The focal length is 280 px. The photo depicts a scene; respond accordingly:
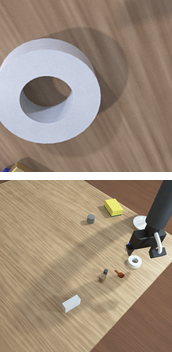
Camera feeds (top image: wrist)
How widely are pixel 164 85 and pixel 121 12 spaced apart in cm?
5.8

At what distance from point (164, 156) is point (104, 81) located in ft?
0.27

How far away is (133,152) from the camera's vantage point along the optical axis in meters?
0.21

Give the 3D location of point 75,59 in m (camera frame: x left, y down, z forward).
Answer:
(0.006, -0.014, 0.155)

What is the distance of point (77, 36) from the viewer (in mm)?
169

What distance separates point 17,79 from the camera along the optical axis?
156 mm

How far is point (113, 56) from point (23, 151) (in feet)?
0.31

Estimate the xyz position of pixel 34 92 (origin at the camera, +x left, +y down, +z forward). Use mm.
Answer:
(34, 4, 183)

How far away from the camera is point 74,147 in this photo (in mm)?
207

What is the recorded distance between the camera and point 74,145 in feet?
0.68

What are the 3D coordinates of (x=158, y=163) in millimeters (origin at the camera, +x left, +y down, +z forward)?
(-55, 59, 223)

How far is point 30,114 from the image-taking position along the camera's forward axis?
0.17 metres

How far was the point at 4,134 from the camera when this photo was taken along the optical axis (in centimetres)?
19.6

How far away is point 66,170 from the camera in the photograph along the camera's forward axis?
21.7 cm

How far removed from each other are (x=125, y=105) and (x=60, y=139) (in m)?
0.05

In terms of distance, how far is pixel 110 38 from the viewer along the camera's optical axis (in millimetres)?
172
